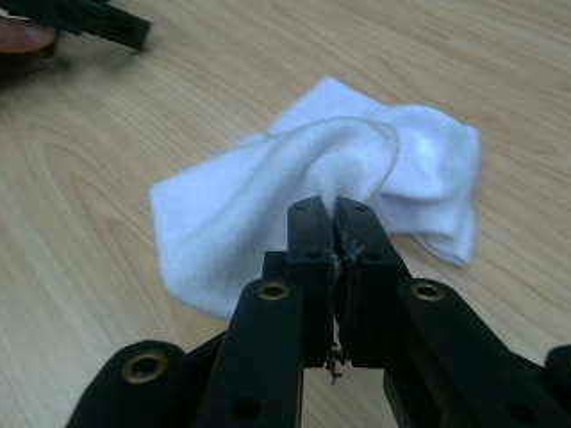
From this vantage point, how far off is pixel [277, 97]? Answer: 279 millimetres.
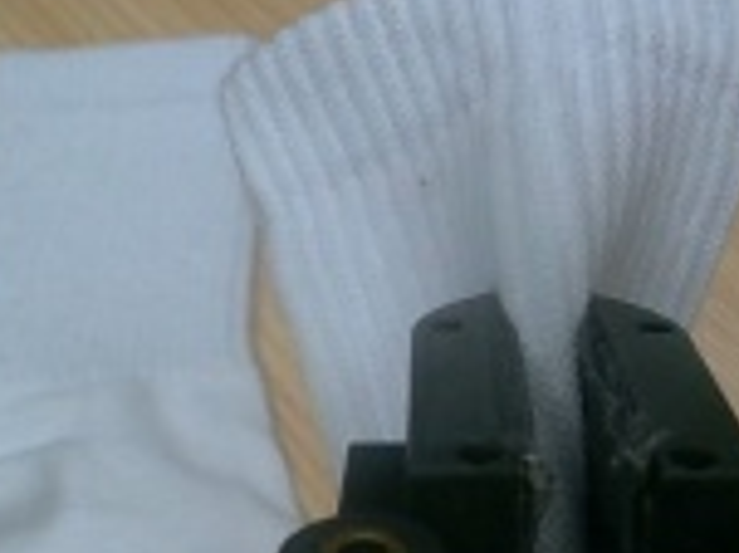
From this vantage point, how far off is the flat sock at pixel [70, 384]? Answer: 234 millimetres.
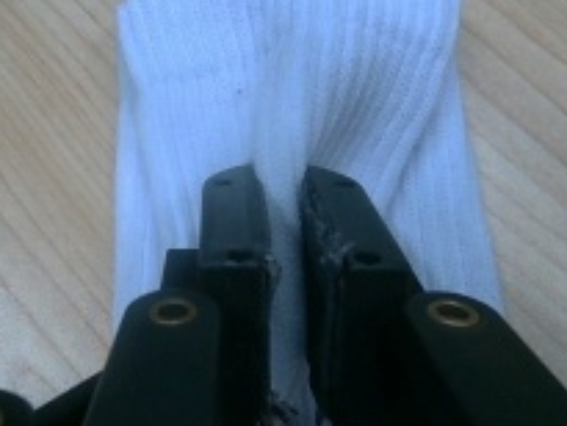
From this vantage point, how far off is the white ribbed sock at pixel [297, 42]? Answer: 112 millimetres.
